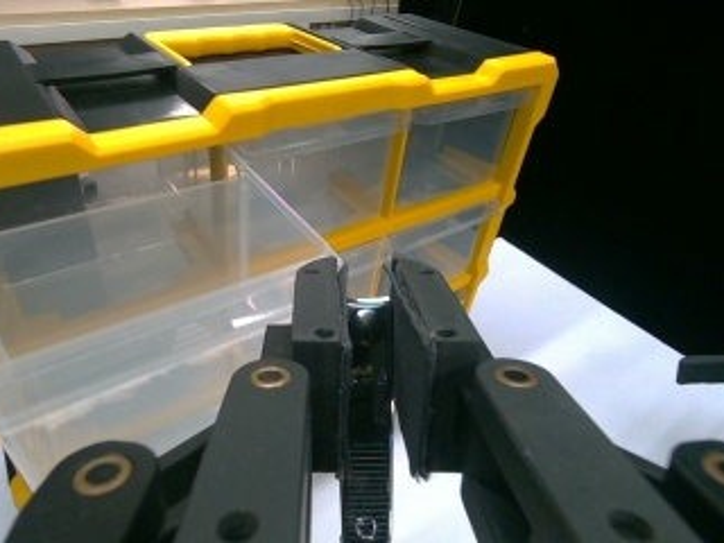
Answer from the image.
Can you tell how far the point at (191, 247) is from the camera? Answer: Looks like 21.6 centimeters.
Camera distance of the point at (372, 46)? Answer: About 33.0 centimeters from the camera.
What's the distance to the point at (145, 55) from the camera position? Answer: I'd estimate 26.1 centimeters.
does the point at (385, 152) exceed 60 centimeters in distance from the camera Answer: no
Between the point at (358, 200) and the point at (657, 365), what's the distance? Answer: Somewhere around 44.9 centimeters.
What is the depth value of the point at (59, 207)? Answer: About 20.2 centimeters from the camera.
